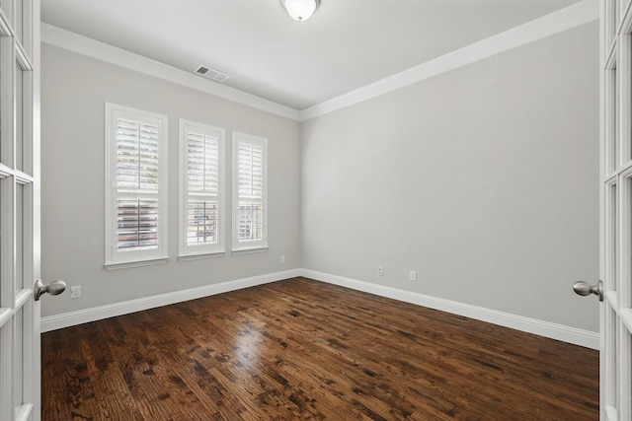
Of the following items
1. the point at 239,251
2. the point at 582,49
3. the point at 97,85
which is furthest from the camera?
the point at 239,251

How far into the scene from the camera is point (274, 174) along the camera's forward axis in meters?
5.06

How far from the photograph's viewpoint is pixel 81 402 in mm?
1885

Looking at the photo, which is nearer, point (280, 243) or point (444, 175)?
point (444, 175)

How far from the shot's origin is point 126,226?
3.47 meters

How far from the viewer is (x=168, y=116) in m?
3.81

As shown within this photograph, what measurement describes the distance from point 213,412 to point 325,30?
331cm

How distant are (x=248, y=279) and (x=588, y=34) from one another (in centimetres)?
471

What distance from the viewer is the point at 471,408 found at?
1839mm

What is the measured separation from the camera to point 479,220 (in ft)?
10.9

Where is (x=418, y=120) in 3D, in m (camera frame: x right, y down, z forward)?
(1.28, -1.13, 3.85)

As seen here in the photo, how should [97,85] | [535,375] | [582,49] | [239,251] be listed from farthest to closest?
[239,251] > [97,85] > [582,49] > [535,375]

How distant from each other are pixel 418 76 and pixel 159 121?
323 centimetres

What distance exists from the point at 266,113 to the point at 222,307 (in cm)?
301

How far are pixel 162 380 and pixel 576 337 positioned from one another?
3.41 meters

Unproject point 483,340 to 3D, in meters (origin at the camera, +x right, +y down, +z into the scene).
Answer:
(1.52, 1.18, 2.79)

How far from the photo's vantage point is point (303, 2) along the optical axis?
2.59 meters

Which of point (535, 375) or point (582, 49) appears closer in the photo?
point (535, 375)

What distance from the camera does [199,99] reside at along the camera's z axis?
13.5 feet

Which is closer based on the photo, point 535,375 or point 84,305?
point 535,375

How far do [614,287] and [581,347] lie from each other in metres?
2.56

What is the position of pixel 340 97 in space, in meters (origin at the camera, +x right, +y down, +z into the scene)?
(0.37, -1.75, 4.73)

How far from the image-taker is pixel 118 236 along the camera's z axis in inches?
134
